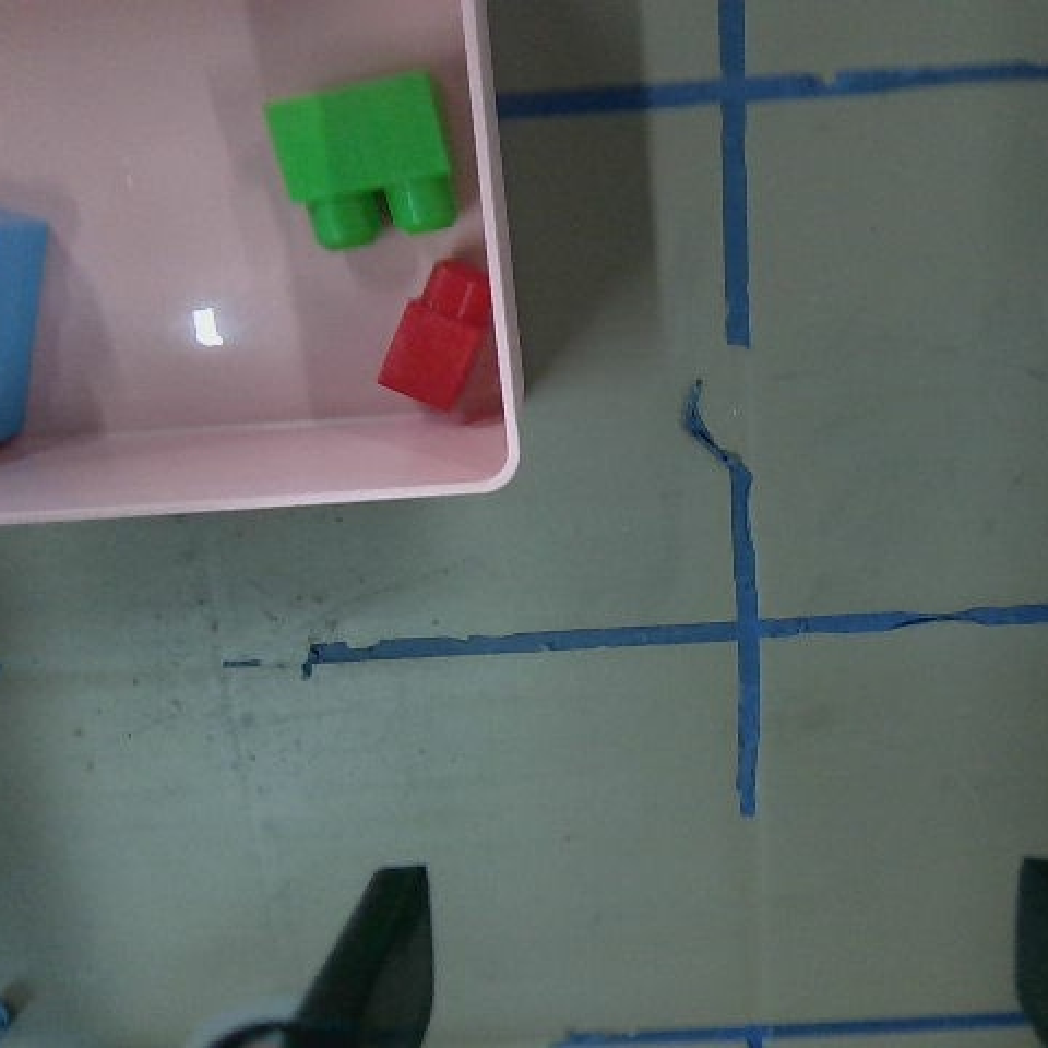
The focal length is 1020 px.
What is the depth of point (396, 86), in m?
0.376
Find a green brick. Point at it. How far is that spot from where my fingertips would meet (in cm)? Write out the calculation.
Where the fingertips would meet: at (718, 889), depth ≈ 16.0 cm
Green brick: at (361, 147), depth ≈ 38.2 cm
Forward = object depth - fingertip depth = 38.2 - 16.0 = 22.2 cm
Right of the fingertips ≈ -11.8 cm
Down from the fingertips ≈ -19.9 cm
Total distance = sqrt(forward^2 + right^2 + down^2) = sqrt(22.2^2 + (-11.8)^2 + (-19.9)^2) = 32.1 cm
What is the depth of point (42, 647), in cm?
48.4
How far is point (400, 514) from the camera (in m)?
0.465
